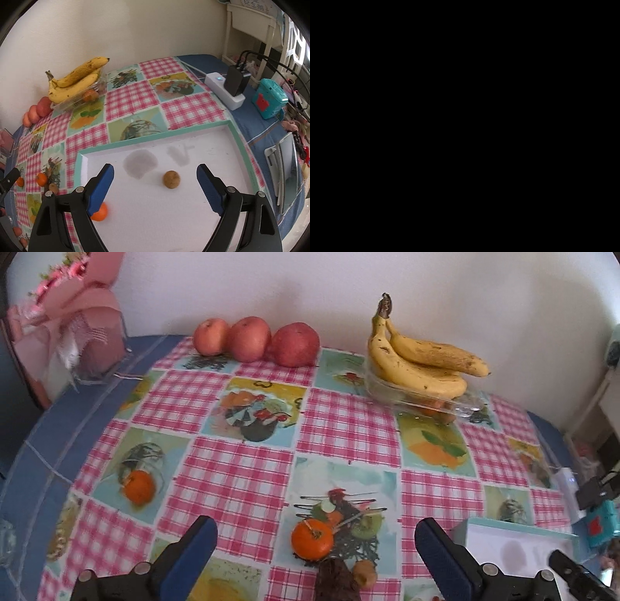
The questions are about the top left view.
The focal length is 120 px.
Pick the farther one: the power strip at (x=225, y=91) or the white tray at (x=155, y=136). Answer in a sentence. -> Of the power strip at (x=225, y=91) and the white tray at (x=155, y=136), the camera is farther from the power strip.
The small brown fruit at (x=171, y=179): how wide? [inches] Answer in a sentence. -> Side to side, the width of the small brown fruit at (x=171, y=179) is about 1.0 in.
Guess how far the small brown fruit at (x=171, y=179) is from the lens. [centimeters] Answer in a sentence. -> In camera coordinates, the small brown fruit at (x=171, y=179) has a depth of 15.7 cm.
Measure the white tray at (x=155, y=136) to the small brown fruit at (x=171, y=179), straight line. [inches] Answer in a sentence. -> The distance from the white tray at (x=155, y=136) to the small brown fruit at (x=171, y=179) is 2.9 in.
